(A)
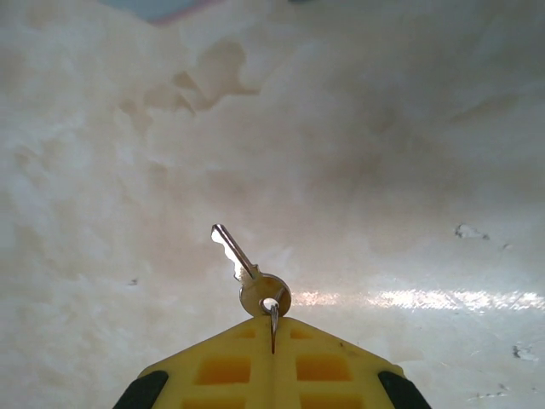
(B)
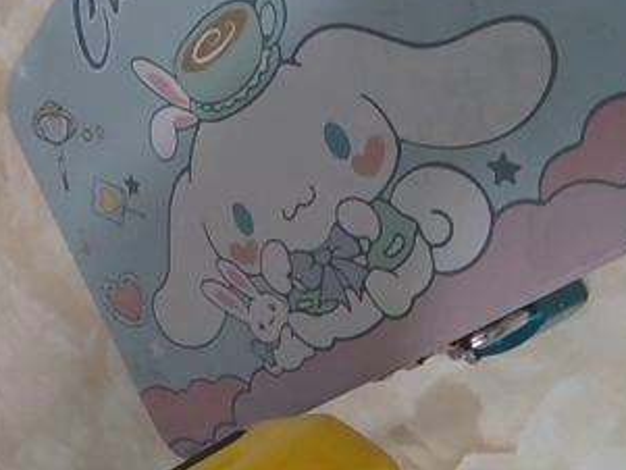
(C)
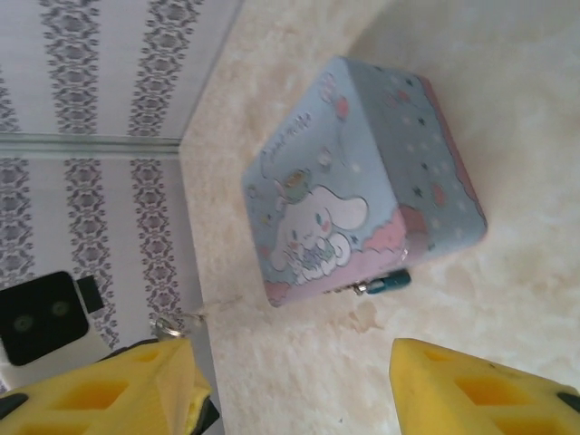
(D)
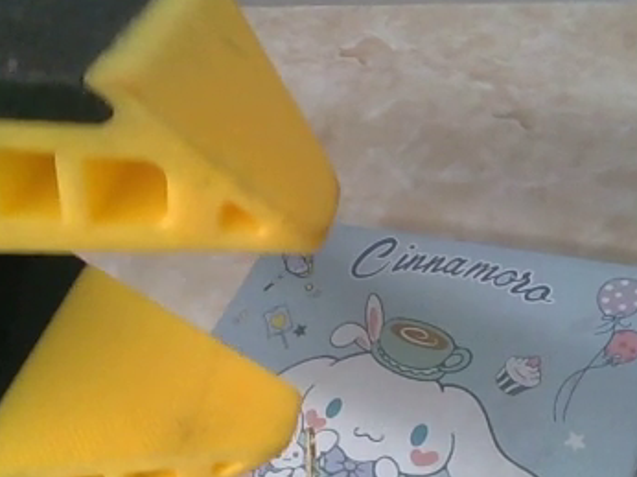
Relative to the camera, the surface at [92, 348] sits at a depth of 146 mm.
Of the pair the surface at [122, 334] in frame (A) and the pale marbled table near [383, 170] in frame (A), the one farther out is the surface at [122, 334] in frame (A).
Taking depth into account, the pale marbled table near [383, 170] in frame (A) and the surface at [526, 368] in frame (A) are 98 mm apart.
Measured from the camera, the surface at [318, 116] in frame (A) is 143 mm away.
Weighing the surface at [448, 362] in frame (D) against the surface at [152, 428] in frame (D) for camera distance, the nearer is the surface at [152, 428] in frame (D).
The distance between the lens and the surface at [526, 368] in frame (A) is 134 mm.
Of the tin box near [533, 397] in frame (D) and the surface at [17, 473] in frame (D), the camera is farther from the tin box near [533, 397] in frame (D).
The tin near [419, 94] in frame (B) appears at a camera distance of 154 mm.
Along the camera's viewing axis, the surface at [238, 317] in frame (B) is 200 mm out.
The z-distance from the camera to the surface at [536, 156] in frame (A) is 118 mm.
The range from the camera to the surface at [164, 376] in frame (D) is 143 mm.
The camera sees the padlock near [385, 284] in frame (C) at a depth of 260 mm.
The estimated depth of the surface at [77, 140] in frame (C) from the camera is 775 mm.
